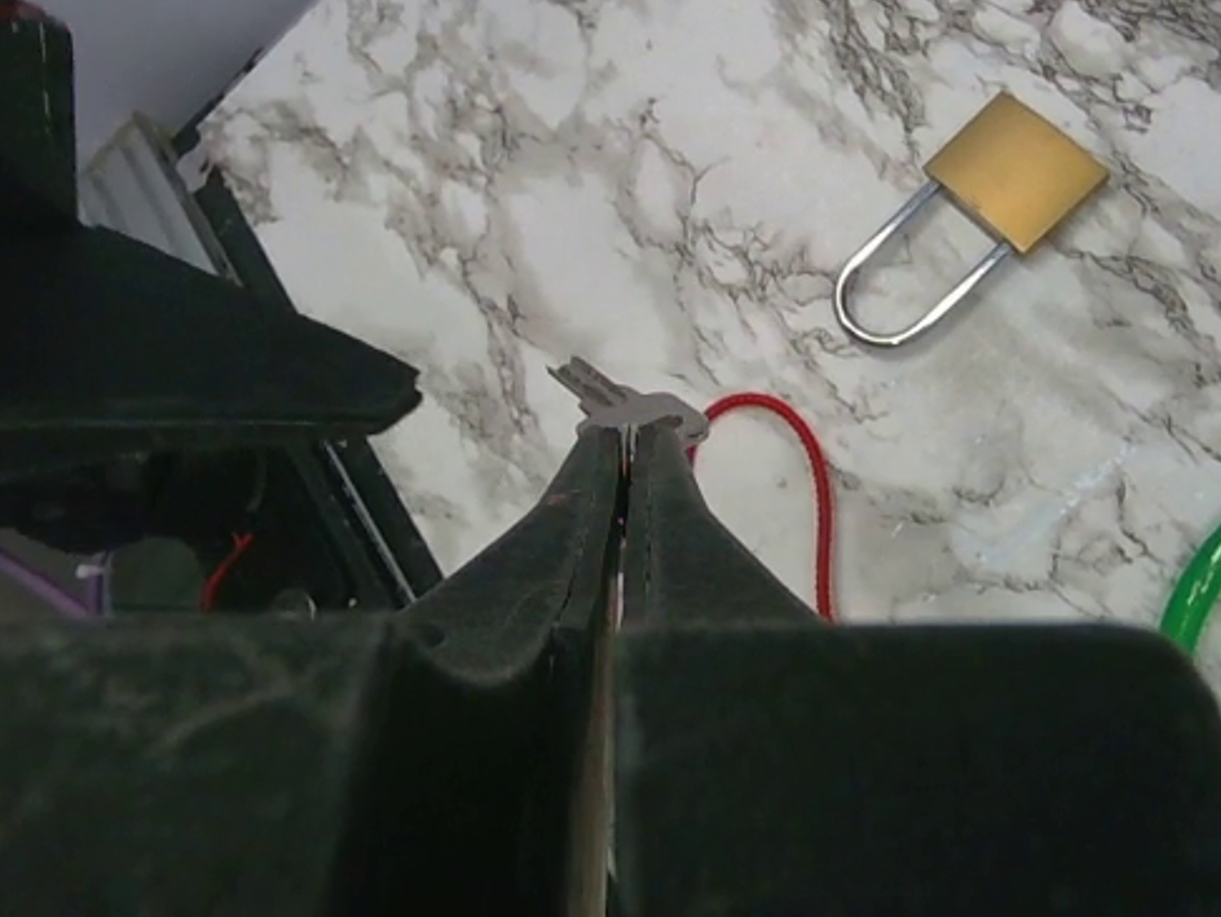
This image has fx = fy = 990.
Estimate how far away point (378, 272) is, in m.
0.530
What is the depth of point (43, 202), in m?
0.172
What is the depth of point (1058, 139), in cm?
38.4
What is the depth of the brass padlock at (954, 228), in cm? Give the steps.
Real size: about 11.3 cm
Edges: (848, 329), (1058, 131)
Size in pixels = sqrt((1058 - 848)^2 + (329 - 131)^2) = 289 px
Distance = focal length * real size / size in pixels = 990 * 11.3 / 289 = 38.7 cm
